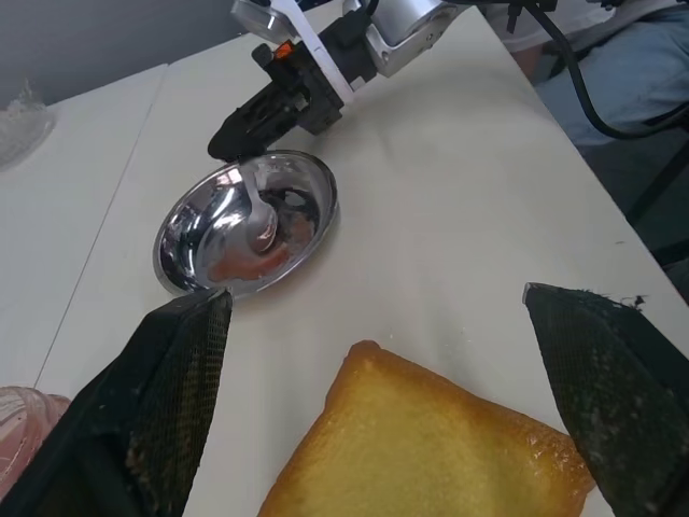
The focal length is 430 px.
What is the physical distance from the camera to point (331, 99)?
0.30m

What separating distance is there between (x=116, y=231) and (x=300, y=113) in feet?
0.68

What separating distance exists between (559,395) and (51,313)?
14.85 inches

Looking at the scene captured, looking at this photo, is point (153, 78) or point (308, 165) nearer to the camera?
point (308, 165)

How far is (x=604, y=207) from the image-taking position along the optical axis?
24.3 centimetres

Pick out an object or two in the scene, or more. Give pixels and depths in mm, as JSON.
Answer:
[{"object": "spoon", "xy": [258, 211], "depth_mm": 324}]

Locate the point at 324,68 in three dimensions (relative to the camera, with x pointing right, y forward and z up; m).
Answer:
(-0.013, 0.279, 0.128)

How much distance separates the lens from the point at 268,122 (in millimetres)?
306

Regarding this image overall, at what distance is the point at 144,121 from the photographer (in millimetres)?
515

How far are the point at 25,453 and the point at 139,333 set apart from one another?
14.7 cm

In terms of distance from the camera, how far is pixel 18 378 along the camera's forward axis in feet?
0.99

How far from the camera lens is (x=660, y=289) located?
206 mm

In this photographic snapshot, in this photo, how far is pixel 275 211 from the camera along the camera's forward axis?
0.32 meters

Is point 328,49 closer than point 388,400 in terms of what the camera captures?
No

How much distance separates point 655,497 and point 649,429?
0.01 m

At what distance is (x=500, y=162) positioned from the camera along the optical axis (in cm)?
29.1

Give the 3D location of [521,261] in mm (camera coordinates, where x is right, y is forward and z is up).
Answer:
(100, 237, 0)

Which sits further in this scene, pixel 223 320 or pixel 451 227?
pixel 451 227
